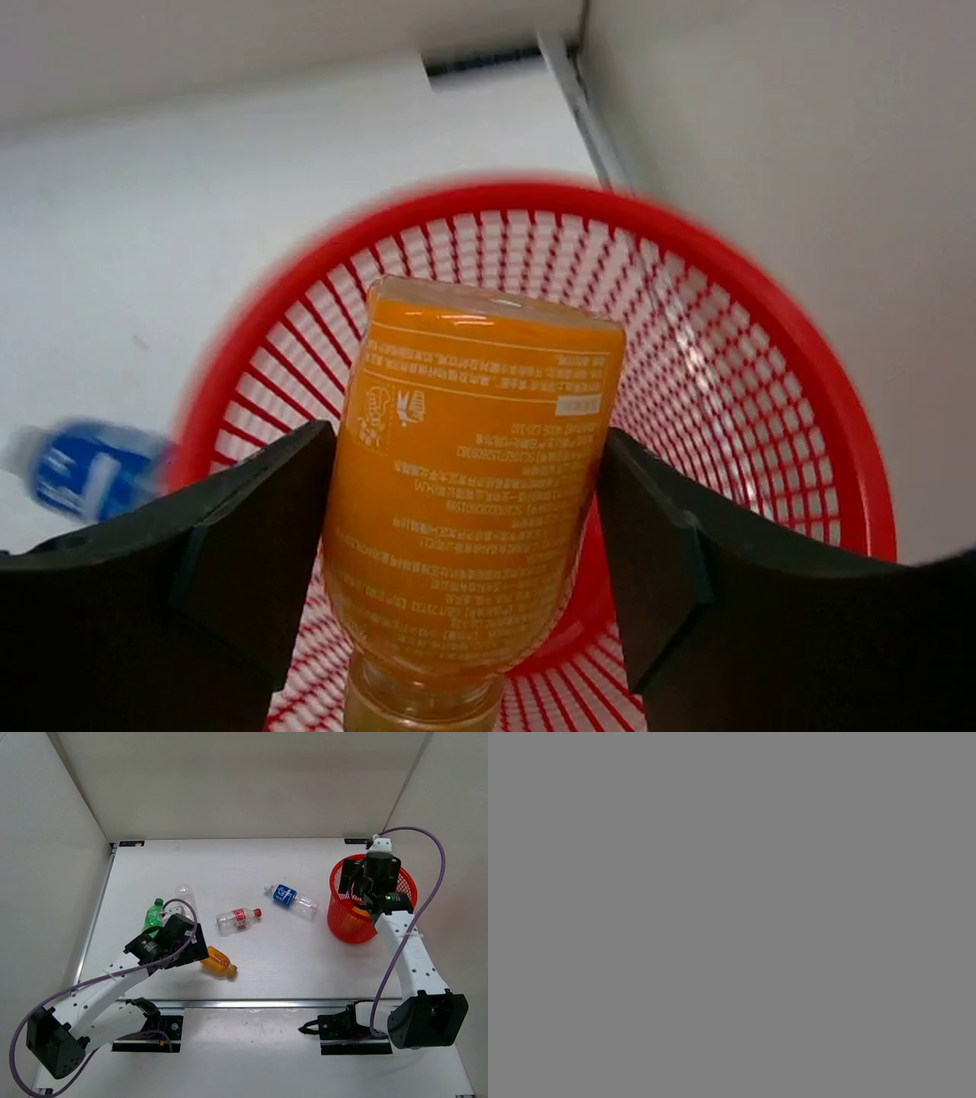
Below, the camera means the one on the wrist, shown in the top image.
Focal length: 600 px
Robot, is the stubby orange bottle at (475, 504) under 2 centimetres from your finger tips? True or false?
False
